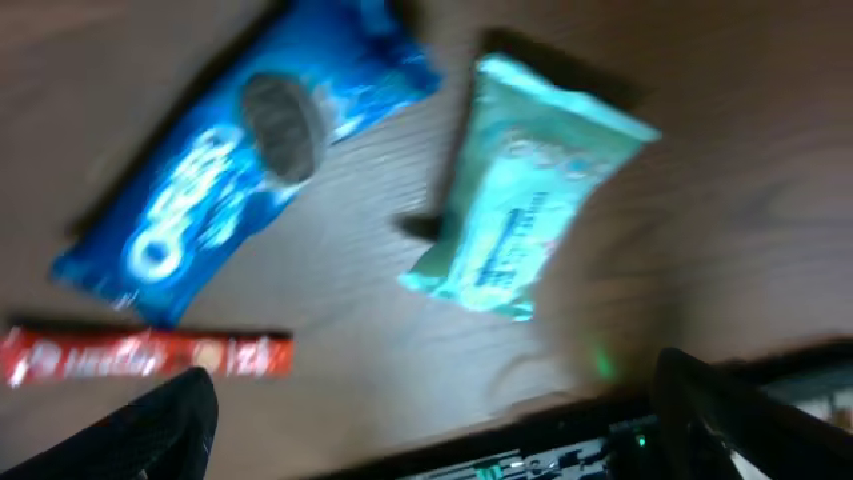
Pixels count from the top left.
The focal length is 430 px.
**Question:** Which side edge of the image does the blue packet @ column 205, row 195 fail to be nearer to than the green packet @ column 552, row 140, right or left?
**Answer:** right

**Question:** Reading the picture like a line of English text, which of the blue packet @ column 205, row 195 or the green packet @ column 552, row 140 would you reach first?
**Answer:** the blue packet

